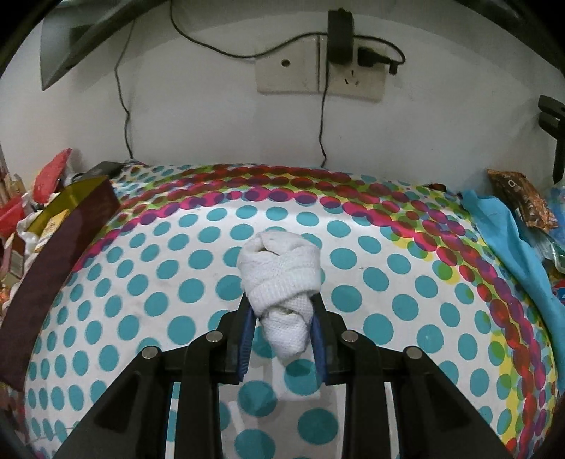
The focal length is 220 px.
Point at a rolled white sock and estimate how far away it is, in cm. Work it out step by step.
Position in the image: (281, 279)
Edges: (246, 297), (319, 292)
Apparent size = √((319 - 246)² + (297 - 292)²) = 73 px
Physical size ≈ 3.4 cm
Depth = focal length · physical size / apparent size = 220 · 3.4 / 73 = 10.2 cm
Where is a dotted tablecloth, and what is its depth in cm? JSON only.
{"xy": [388, 282], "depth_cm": 16.5}
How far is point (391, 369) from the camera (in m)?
0.062
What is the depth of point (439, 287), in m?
0.155
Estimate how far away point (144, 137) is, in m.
0.334
